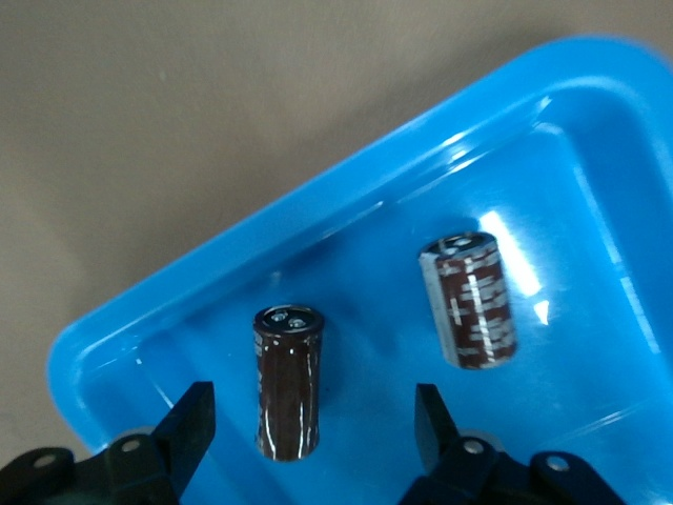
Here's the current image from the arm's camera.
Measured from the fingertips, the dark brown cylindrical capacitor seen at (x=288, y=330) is 1.4 inches away.
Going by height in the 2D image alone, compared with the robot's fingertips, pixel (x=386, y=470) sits lower.
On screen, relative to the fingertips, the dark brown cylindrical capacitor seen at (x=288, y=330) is higher.
